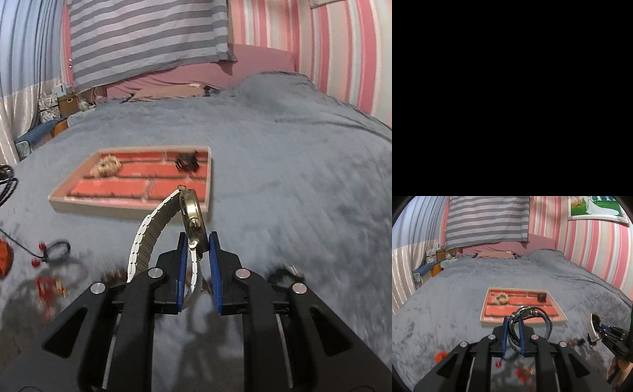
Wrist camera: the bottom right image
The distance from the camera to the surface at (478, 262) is 108.6 centimeters.
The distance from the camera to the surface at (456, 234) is 131.4 centimeters.
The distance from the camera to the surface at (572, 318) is 36.6 centimeters.
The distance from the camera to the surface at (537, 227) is 162.0 centimeters.
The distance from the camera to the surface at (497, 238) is 153.9 centimeters.
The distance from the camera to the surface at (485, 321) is 28.4 centimeters.
